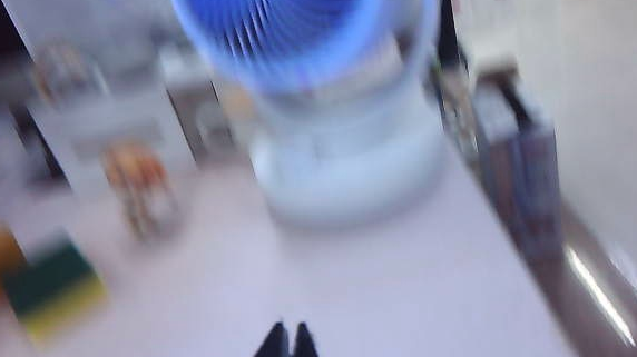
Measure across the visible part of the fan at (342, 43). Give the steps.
True size ~ 20.5 cm
Edges: (198, 48), (434, 40)
Apparent size = sqrt((434 - 198)**2 + (48 - 40)**2) = 236 px
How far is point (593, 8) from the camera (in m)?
3.107
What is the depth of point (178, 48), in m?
0.745
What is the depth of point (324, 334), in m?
0.378
